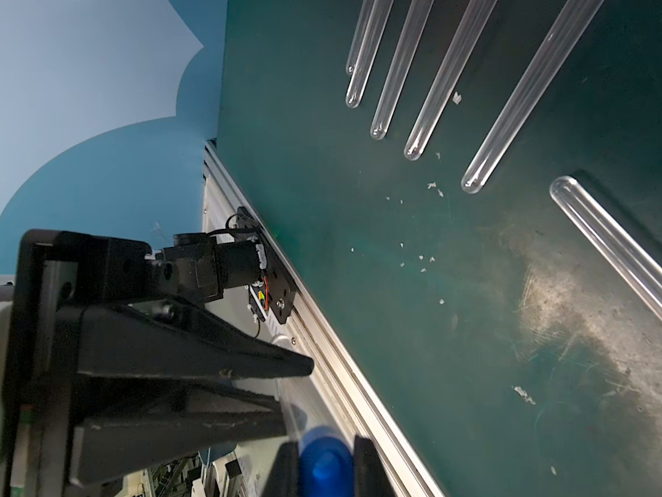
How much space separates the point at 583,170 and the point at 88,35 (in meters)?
0.658

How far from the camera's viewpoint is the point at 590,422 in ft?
0.725

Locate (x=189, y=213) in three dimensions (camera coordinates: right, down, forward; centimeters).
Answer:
(-30.1, -7.0, 80.8)

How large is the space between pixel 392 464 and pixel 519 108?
30.1cm

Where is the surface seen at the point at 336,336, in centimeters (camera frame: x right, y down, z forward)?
(0.6, 9.0, 42.8)

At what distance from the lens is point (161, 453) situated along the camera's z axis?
0.415 feet

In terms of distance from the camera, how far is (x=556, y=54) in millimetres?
215

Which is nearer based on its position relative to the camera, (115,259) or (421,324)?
(115,259)

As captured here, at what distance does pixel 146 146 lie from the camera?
69.3 centimetres

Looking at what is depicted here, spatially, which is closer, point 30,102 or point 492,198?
point 492,198

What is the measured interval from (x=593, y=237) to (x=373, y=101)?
0.202 metres

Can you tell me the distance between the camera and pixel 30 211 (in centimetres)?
66.3

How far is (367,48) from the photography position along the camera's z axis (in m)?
0.339

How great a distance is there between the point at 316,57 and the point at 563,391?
0.355 metres

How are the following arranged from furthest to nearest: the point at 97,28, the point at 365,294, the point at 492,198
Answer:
the point at 97,28 → the point at 365,294 → the point at 492,198

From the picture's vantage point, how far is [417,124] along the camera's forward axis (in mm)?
301

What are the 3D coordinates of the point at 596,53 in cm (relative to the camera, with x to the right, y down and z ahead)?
(13.5, -9.3, 20.1)

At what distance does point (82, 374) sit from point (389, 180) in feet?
0.874

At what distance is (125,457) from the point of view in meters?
0.123

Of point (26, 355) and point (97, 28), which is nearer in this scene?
point (26, 355)

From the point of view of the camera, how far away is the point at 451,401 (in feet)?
0.992

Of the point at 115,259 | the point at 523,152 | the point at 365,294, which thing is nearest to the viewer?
the point at 115,259

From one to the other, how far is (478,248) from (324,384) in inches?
10.37
